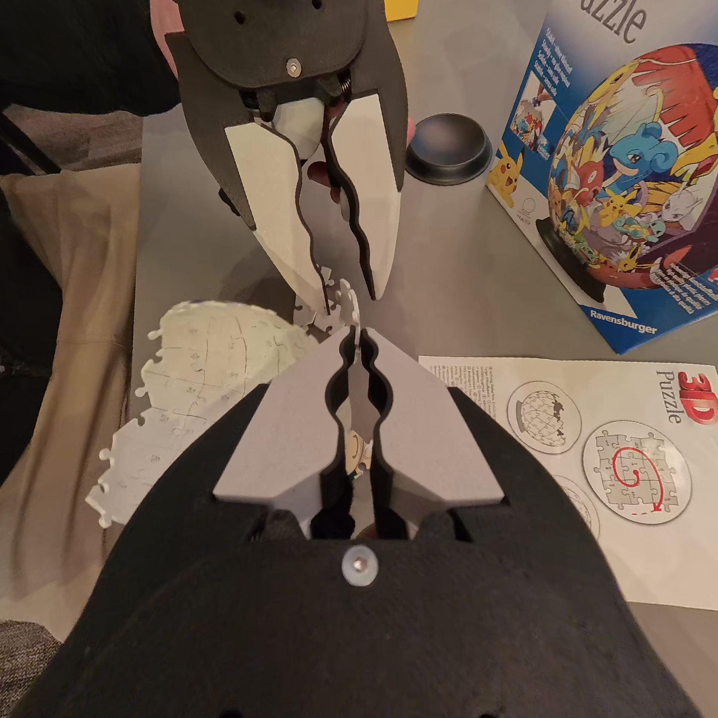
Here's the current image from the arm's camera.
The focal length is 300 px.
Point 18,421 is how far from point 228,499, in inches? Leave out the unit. 11.8
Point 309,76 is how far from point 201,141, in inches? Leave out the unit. 2.1
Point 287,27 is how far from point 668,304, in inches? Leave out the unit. 9.4
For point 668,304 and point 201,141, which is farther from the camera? point 668,304
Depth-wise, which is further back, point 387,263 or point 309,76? point 387,263
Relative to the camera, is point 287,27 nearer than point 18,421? yes
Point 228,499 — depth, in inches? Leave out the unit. 2.5
